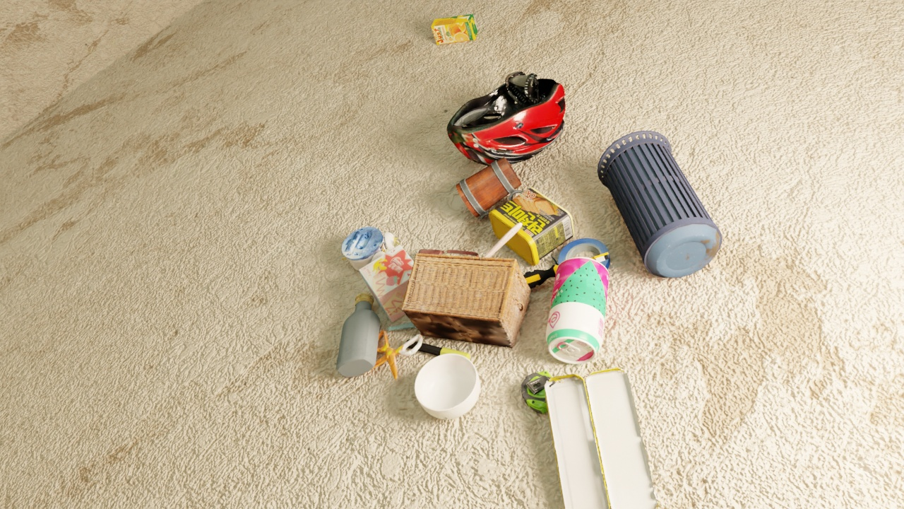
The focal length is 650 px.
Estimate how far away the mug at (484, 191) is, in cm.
129.7
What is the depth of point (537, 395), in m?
0.983
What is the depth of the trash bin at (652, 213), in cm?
112.0
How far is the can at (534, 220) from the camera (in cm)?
122.0
